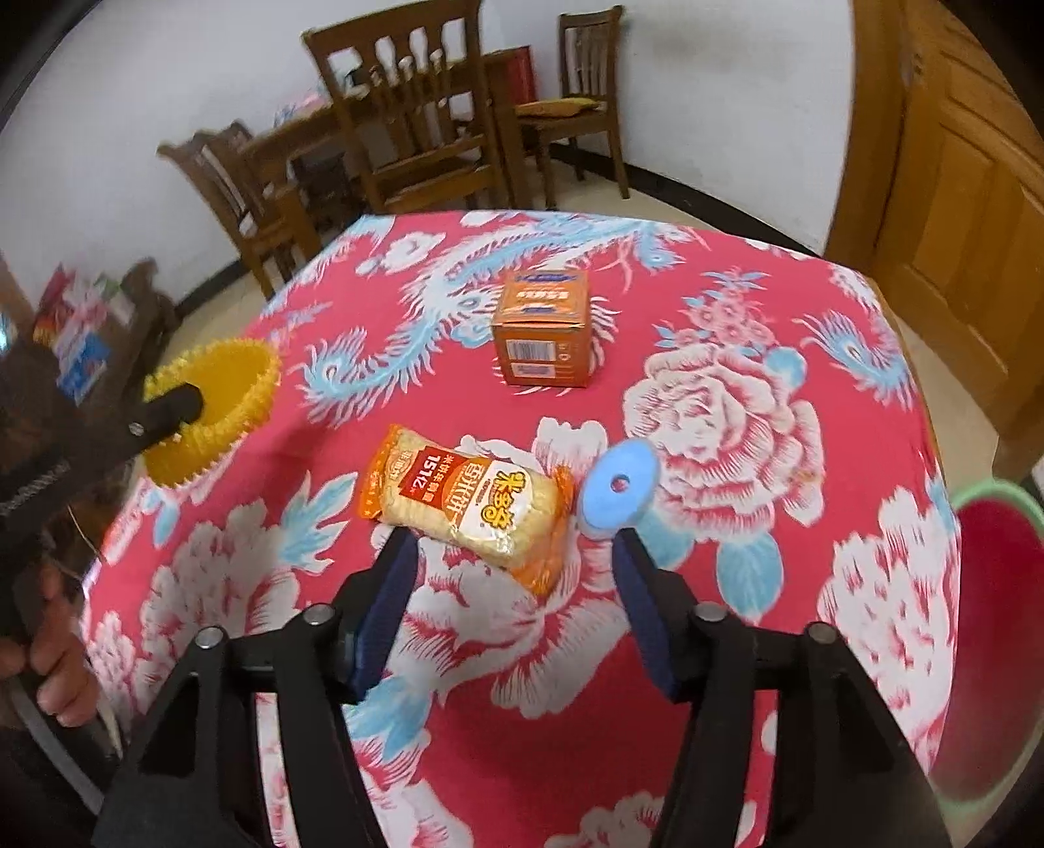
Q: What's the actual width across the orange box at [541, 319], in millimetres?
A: 46 mm
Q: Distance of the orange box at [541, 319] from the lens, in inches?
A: 7.0 in
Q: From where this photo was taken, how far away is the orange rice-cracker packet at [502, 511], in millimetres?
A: 150 mm
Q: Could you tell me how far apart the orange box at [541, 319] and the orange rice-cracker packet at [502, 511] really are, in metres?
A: 0.087 m
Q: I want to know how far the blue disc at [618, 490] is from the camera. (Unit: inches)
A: 6.6 in
